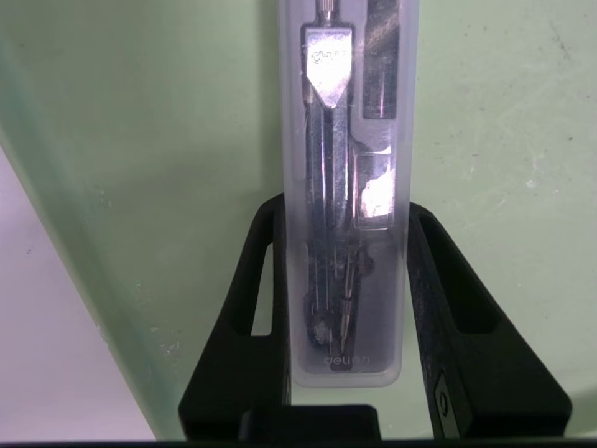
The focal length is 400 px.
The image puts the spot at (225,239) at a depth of 12.8 centimeters.
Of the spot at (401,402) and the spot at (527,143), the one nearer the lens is the spot at (527,143).
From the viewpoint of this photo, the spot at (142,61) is 11.6 centimeters away.
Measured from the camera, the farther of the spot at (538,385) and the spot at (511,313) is the spot at (511,313).
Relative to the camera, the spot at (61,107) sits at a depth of 12.0 centimeters.
